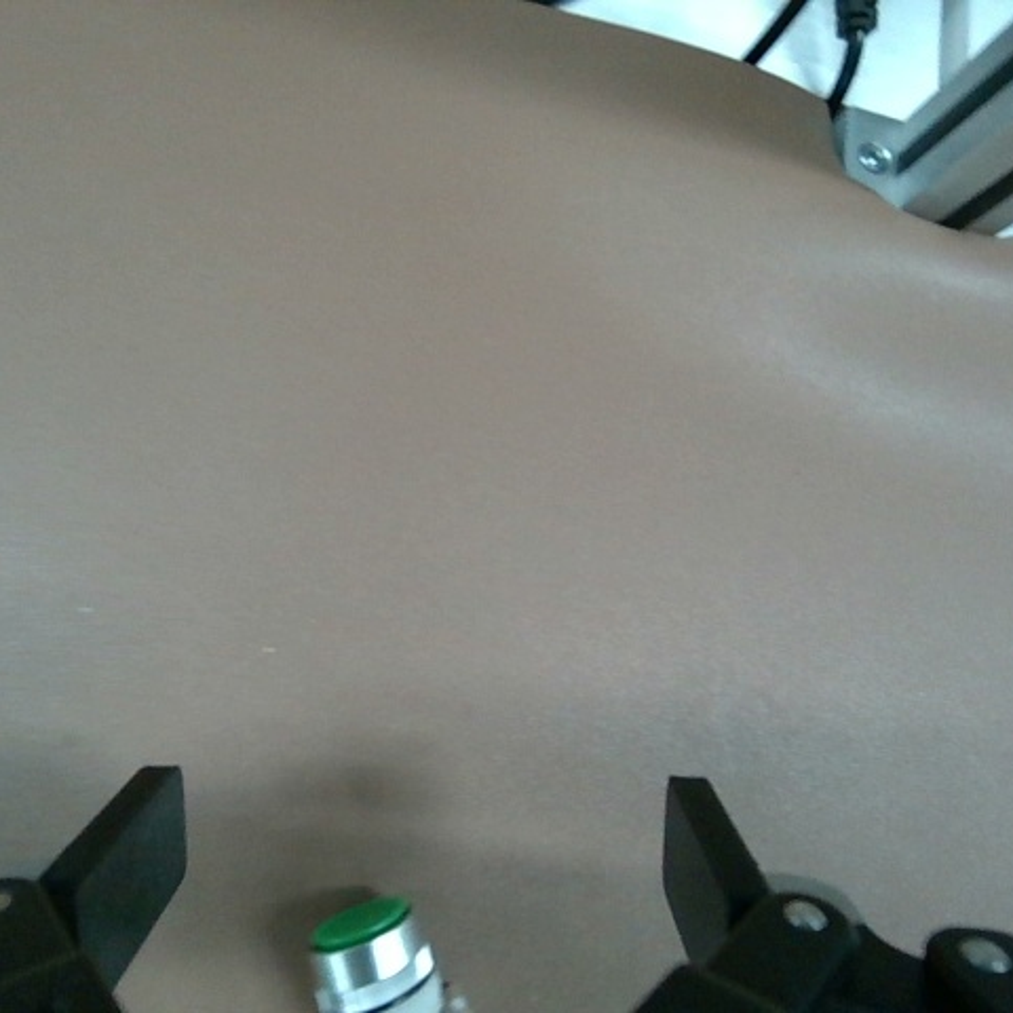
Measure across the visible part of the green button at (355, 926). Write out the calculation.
Actual span ≈ 2.4 cm
Endpoints: (313, 948), (407, 901)
Apparent span = √((407 − 313)² + (948 − 901)²) = 105 px
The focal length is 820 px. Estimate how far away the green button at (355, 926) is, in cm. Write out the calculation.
Distance = focal length × actual span ÷ apparent span = 820 × 2.4 ÷ 105 = 18.7 cm
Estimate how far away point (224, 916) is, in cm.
20.6
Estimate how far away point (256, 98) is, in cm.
24.9
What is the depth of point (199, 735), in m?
0.213
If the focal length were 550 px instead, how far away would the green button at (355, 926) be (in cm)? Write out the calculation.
Distance = focal length × actual span ÷ apparent span = 550 × 2.4 ÷ 105 = 12.6 cm
